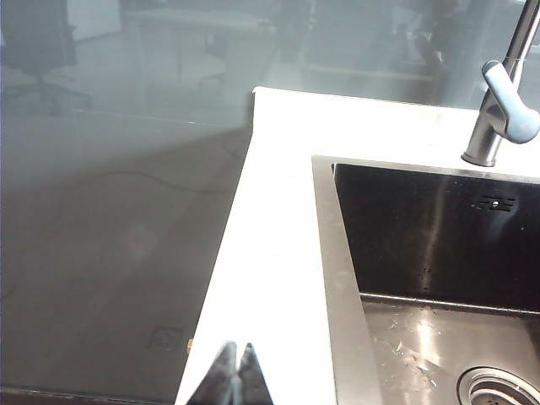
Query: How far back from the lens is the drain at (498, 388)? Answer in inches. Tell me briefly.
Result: Looking through the camera, the drain at (498, 388) is about 18.6 inches away.
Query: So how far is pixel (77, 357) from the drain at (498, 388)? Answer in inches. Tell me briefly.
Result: The Euclidean distance from pixel (77, 357) to the drain at (498, 388) measures 32.5 inches.
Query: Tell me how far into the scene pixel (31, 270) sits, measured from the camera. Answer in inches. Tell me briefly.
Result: The distance from the camera to pixel (31, 270) is 30.0 inches.
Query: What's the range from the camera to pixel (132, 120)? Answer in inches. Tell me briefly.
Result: Looking through the camera, pixel (132, 120) is about 24.5 inches away.
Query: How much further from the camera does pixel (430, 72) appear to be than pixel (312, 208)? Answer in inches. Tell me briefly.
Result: The difference in camera distance, pixel (430, 72) minus pixel (312, 208), is 8.3 inches.
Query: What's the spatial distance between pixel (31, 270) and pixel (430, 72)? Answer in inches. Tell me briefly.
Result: The segment joining pixel (31, 270) and pixel (430, 72) has a length of 31.9 inches.
